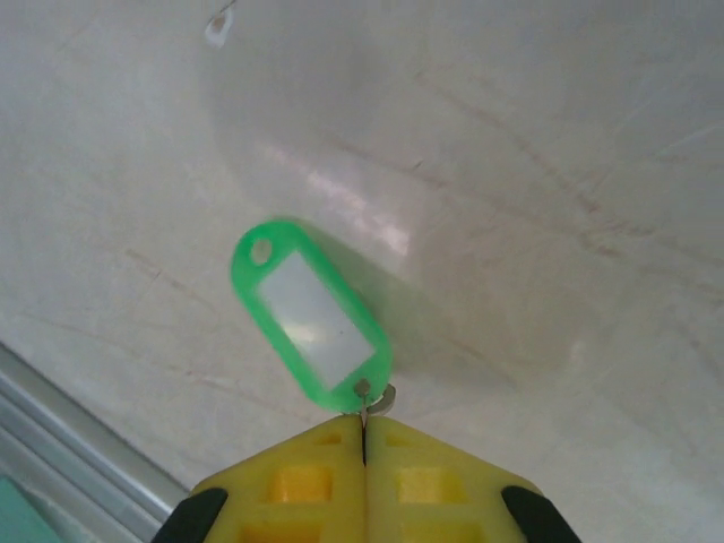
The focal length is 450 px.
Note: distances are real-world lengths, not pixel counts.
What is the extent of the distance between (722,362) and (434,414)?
59mm

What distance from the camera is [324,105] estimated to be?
9.0 cm

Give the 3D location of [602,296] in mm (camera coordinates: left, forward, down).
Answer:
(-47, 84, 5)

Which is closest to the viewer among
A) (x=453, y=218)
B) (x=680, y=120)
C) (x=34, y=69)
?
(x=680, y=120)

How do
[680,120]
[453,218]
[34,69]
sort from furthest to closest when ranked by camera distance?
1. [34,69]
2. [453,218]
3. [680,120]

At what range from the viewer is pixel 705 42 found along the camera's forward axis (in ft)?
0.208

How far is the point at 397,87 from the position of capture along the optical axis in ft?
0.271

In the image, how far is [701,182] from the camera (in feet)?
0.231

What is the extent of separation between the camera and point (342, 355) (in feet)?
0.319

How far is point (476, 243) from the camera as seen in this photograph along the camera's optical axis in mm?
89

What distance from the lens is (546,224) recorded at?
82 millimetres

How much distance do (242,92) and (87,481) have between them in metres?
0.212

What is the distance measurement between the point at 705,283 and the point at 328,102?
7.6cm

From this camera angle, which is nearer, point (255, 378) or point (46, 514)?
point (255, 378)

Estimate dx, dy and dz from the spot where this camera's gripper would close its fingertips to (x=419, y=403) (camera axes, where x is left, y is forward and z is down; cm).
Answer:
(-1.4, 1.9, -0.2)

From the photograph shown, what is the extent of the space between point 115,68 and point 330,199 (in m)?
0.062

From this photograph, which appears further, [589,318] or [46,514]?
[46,514]

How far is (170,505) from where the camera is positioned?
7.50 inches

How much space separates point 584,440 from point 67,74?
153 mm

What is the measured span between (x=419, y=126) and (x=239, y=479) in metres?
0.068

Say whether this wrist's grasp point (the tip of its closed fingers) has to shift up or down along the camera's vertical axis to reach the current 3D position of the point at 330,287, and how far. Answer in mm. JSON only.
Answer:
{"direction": "up", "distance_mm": 32}

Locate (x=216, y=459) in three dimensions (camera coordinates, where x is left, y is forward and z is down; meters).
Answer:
(0.050, 0.159, 0.067)

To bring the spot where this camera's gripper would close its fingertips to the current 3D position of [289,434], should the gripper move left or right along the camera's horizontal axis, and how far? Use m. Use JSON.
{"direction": "left", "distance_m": 0.022}

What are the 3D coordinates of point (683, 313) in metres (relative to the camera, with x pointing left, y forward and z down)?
(-0.059, 0.079, 0.007)

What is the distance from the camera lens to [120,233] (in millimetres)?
129

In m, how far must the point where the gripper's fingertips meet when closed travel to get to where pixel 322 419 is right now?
0.037
